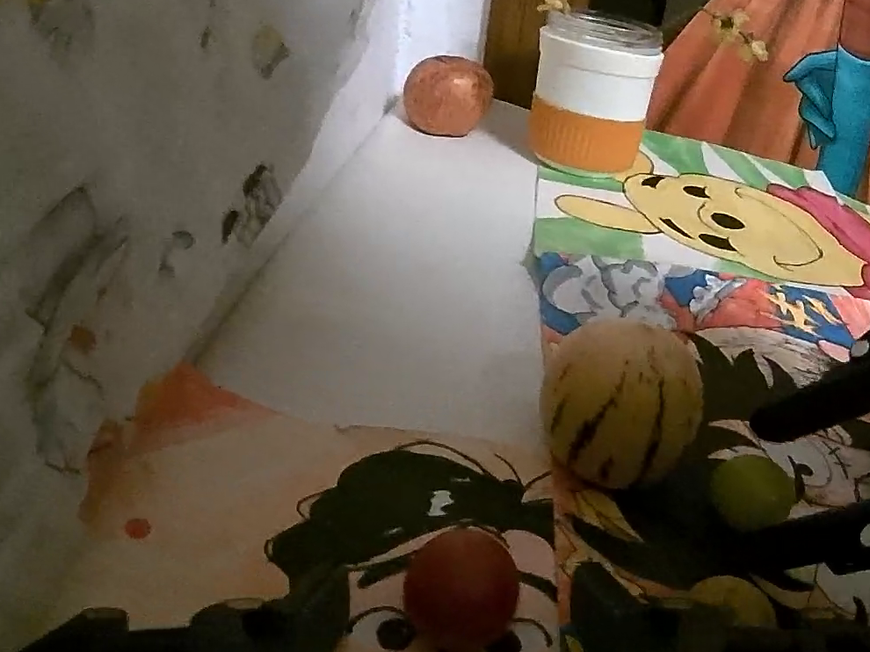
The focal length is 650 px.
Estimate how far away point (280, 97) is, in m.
0.201
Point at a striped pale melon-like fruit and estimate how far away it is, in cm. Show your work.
Position in the image: (622, 405)
Opposite edges: (622, 318), (622, 489)
Apparent size = 489 − 318 = 171 px
Physical size ≈ 5.3 cm
Distance = focal length × physical size / apparent size = 650 × 5.3 / 171 = 20.1 cm
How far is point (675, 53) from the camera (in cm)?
62.6
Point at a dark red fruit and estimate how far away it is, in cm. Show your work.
Position in the image: (462, 591)
Opposite edges: (411, 623), (513, 558)
Apparent size = √((513 − 411)² + (623 − 558)²) = 121 px
Physical size ≈ 3.0 cm
Distance = focal length × physical size / apparent size = 650 × 3.0 / 121 = 16.1 cm
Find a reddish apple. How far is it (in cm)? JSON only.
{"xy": [449, 96], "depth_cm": 41.5}
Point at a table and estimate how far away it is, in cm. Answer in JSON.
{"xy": [401, 264], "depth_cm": 30.0}
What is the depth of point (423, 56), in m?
0.469
